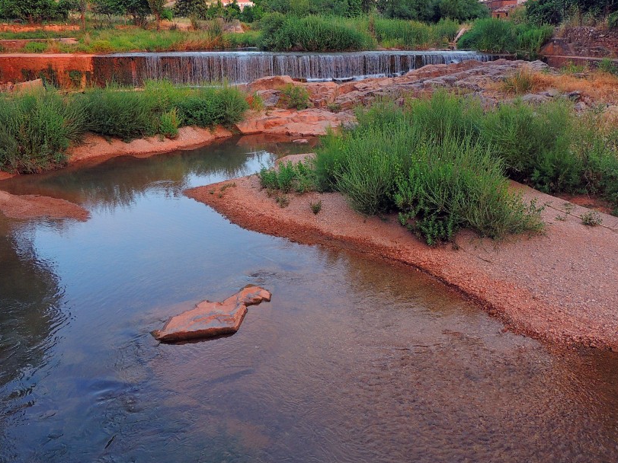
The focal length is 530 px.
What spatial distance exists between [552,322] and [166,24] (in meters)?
31.5

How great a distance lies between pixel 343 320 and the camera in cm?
476

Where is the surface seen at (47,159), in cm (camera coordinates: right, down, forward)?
(-496, -137, 1028)

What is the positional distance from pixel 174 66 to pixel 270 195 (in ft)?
38.2

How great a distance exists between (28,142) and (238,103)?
5.32 m

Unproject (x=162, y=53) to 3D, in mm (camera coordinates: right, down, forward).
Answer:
(-5370, -6541, 19841)

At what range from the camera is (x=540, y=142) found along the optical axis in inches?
281

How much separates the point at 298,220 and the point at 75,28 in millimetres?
26883

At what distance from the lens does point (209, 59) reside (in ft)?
59.6

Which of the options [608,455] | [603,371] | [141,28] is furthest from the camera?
[141,28]

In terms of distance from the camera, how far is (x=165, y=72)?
17.8 metres

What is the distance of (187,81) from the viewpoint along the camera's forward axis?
699 inches

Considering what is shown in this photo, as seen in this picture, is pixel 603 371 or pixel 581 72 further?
pixel 581 72

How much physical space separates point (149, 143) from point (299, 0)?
1802cm

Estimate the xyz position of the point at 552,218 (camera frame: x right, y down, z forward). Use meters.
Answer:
(2.80, -0.15, 6.06)

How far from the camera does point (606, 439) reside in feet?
10.8

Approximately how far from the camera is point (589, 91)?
11.7m

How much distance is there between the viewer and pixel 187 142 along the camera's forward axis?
12538 mm

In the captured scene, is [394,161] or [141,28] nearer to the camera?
[394,161]

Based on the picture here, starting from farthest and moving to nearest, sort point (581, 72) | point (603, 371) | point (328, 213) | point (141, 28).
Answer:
point (141, 28) → point (581, 72) → point (328, 213) → point (603, 371)

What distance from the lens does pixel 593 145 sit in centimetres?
715

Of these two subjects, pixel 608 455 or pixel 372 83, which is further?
pixel 372 83

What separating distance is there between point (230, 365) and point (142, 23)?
31066mm
